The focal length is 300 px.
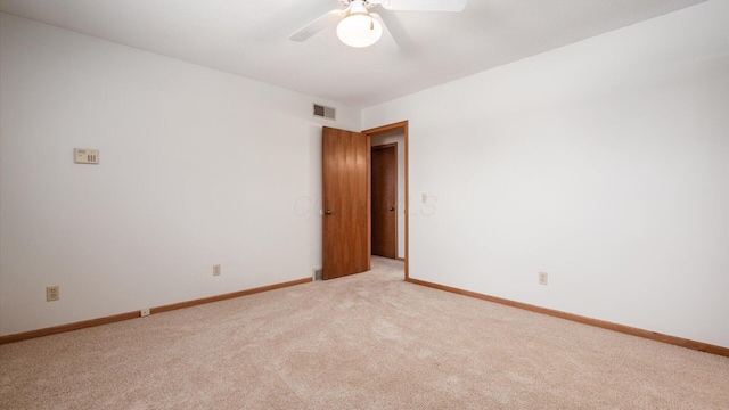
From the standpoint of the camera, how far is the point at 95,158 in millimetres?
2588

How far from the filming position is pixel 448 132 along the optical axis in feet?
11.9

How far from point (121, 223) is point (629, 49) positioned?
4.55 meters

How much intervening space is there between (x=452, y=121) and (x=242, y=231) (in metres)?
2.78

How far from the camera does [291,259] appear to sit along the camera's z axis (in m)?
3.89

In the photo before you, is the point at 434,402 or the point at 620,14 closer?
the point at 434,402

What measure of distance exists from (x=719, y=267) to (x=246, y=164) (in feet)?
13.7

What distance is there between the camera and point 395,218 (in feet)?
18.3

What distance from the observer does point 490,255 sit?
325cm

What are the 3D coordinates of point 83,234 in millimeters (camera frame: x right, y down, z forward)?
(-2364, 245, 2541)

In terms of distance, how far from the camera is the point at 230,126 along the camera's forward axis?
11.0 ft

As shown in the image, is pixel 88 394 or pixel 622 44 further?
pixel 622 44

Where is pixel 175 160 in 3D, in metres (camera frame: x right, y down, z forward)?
(-1.88, -0.45, 3.01)

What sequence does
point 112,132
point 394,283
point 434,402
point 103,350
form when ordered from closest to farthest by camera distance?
point 434,402
point 103,350
point 112,132
point 394,283

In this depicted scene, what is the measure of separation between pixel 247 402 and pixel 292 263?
2344 millimetres

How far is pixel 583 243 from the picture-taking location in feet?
8.73

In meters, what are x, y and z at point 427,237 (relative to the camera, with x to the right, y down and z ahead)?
(0.81, 0.41, 3.86)

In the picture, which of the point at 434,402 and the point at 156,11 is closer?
the point at 434,402

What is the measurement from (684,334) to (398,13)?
3159 mm

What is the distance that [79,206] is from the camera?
2.52 metres

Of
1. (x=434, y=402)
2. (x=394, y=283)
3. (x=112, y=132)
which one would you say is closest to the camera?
(x=434, y=402)

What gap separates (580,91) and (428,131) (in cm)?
159

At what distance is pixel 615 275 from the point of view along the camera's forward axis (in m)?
2.51
